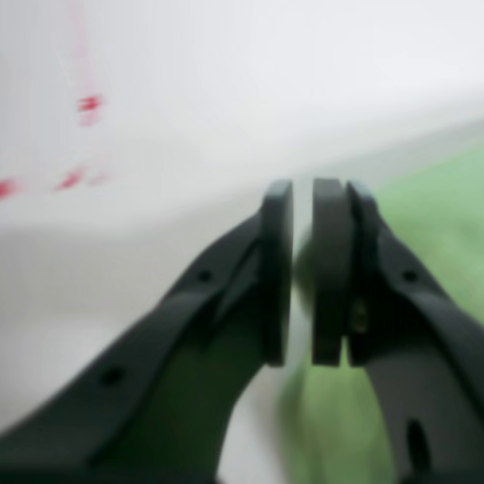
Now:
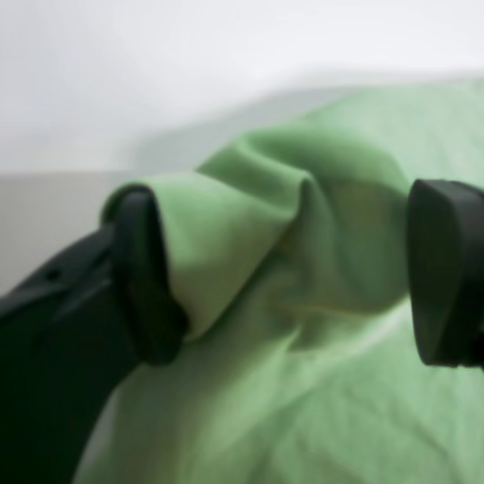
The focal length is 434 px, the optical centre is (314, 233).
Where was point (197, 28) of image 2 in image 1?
[383, 53]
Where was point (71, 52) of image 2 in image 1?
[316, 79]
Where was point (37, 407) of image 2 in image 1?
on the gripper
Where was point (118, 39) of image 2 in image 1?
[339, 67]
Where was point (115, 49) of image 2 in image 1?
[338, 73]
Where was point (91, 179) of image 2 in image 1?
[331, 146]
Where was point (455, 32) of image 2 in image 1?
out of view
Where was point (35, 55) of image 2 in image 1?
[298, 83]
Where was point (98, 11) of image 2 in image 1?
[328, 54]
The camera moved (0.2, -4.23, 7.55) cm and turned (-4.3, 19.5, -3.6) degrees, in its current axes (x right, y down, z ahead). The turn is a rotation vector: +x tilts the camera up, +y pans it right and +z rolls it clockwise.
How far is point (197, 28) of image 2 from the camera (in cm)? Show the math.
Match in image 1: (383, 53)
Lens distortion: small
With the camera's turn undone = (383, 53) rotated by (4.3, -19.5, 3.6) degrees = (246, 14)
Disparity in x = 246 - 197 = 49 px
Pixels from centre = 246 - 314 = -68 px
Depth = (focal length × move right - pixels from centre × move ahead) / disparity = (434 × 0.2 - (-68) × 7.55) / 49 = (86.8 - (-513.4)) / 49 = 600.2 / 49 = 12.2 cm
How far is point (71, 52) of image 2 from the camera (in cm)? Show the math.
Match in image 1: (316, 79)
Lens distortion: small
With the camera's turn undone = (316, 79) rotated by (4.3, -19.5, 3.6) degrees = (172, 27)
Disparity in x = 172 - 71 = 101 px
Pixels from centre = 172 - 314 = -142 px
Depth = (focal length × move right - pixels from centre × move ahead) / disparity = (434 × 0.2 - (-142) × 7.55) / 101 = (86.8 - (-1072.1)) / 101 = 1158.9 / 101 = 11.5 cm
